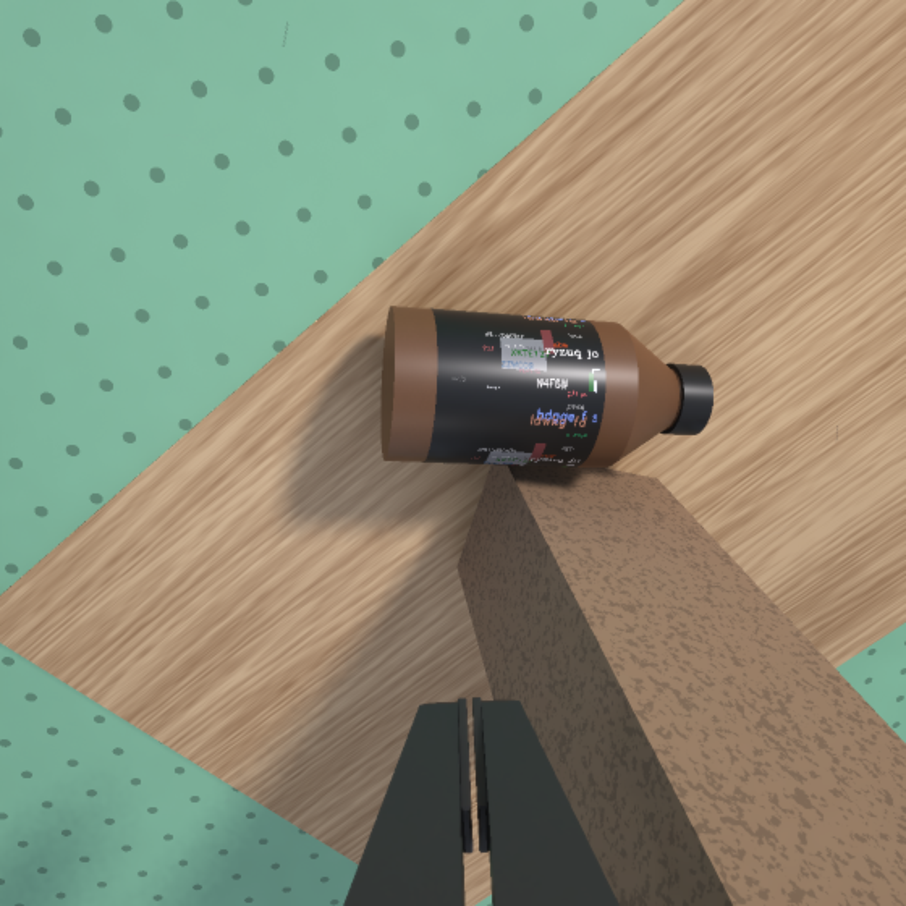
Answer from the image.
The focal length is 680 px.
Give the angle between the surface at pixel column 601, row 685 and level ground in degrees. 90°
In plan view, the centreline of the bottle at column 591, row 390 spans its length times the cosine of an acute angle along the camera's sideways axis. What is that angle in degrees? 6°
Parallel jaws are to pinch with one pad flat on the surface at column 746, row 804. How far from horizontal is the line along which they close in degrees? 0°
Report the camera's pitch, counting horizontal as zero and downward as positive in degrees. 64°
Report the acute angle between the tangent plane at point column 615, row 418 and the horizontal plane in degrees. 3°
